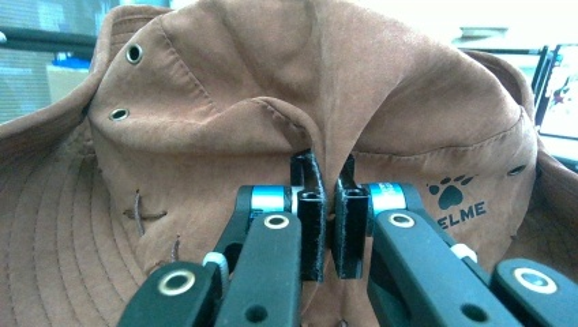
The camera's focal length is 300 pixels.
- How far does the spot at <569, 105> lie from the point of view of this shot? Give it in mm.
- 1207 mm
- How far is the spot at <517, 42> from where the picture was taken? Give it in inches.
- 94.3 in
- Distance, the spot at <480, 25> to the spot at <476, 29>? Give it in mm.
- 41 mm
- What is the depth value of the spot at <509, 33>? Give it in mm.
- 2427 mm
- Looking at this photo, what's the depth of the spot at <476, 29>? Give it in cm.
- 257.6 cm
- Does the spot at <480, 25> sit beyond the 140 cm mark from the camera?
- Yep
